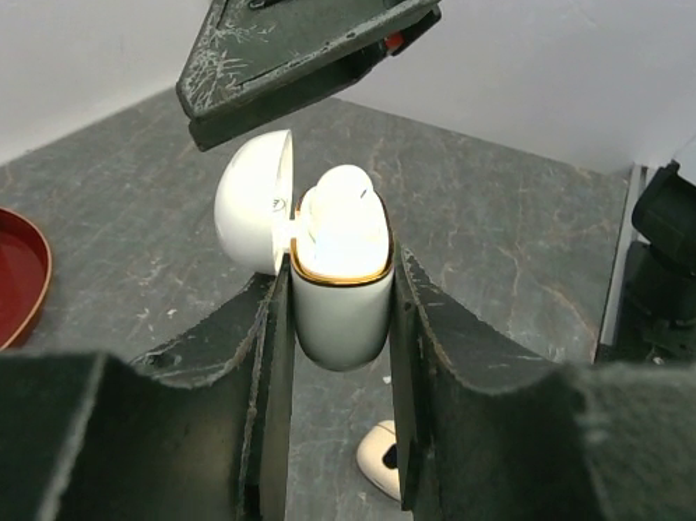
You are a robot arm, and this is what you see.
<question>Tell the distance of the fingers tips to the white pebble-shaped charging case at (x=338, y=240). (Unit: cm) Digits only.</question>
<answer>2.9</answer>
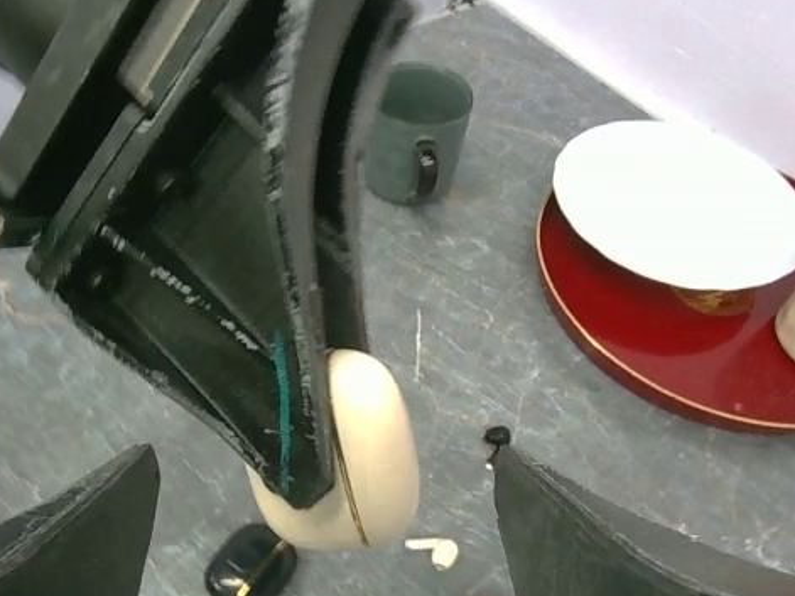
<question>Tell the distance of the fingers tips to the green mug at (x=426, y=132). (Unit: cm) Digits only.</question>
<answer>42.9</answer>
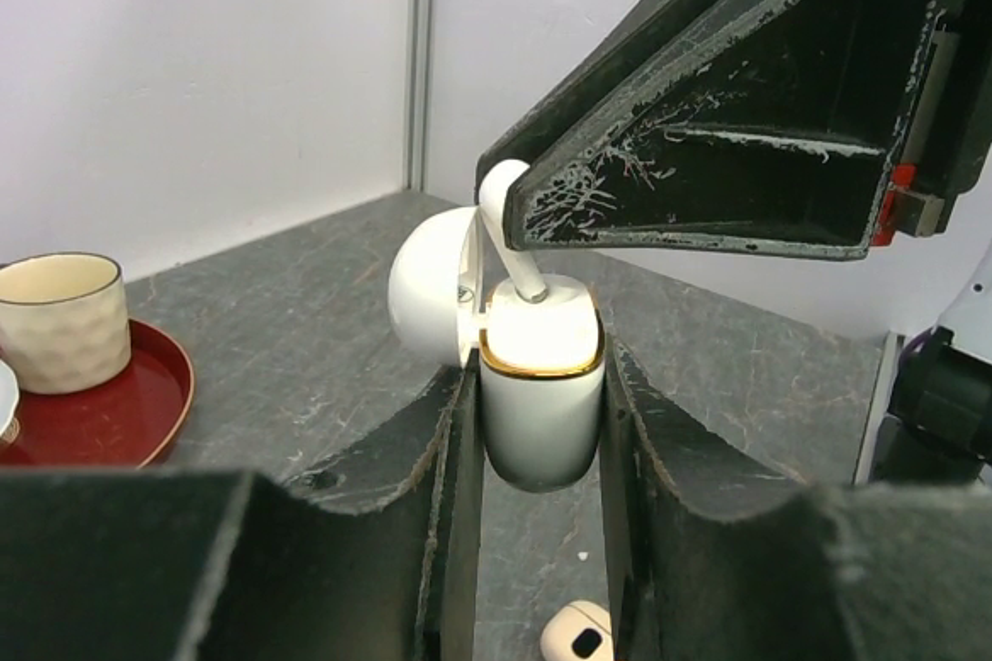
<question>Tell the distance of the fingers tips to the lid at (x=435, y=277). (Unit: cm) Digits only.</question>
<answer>3.2</answer>
